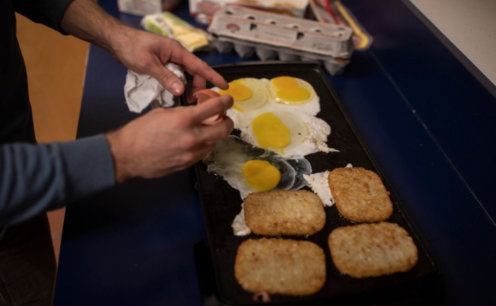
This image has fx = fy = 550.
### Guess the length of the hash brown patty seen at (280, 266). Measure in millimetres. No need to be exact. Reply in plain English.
117 mm or so.

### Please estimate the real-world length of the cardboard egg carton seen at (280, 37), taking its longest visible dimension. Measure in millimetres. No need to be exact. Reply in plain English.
Roughly 271 mm.

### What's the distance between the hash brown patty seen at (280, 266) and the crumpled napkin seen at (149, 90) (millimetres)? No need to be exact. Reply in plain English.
Estimated: 356 mm.

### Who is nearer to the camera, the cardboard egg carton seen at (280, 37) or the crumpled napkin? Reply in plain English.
Going with the crumpled napkin.

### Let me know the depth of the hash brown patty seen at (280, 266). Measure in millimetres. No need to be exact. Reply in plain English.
707 mm or so.

